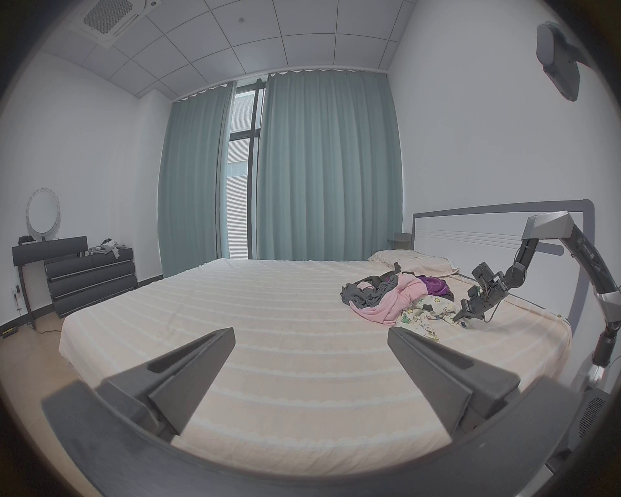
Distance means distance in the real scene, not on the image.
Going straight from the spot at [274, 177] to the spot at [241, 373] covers 188 cm.
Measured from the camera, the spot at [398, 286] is 53 cm away.
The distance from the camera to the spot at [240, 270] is 117 cm.
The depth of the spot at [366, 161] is 172 cm.
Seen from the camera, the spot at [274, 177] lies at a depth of 181 cm.
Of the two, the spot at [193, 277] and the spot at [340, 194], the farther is the spot at [340, 194].
